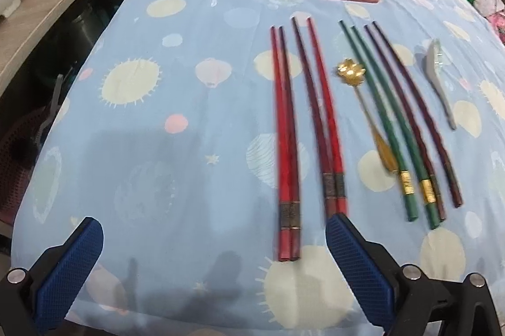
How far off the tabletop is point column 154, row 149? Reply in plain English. Relative to the tabletop, the height of point column 154, row 149 is 0.0 in.
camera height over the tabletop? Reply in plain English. The camera is 7.1 in above the tabletop.
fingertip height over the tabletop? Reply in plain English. The tool tip's height over the tabletop is 2.1 in.
